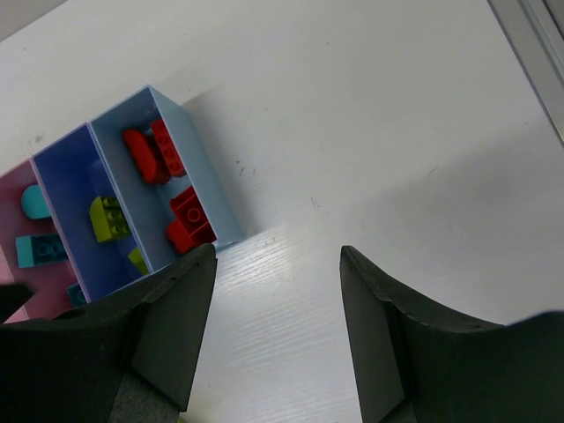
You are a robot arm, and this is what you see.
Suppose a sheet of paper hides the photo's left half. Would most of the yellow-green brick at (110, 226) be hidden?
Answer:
yes
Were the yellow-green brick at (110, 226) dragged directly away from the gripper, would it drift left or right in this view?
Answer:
left
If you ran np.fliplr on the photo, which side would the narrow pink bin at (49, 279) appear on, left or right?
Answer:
right
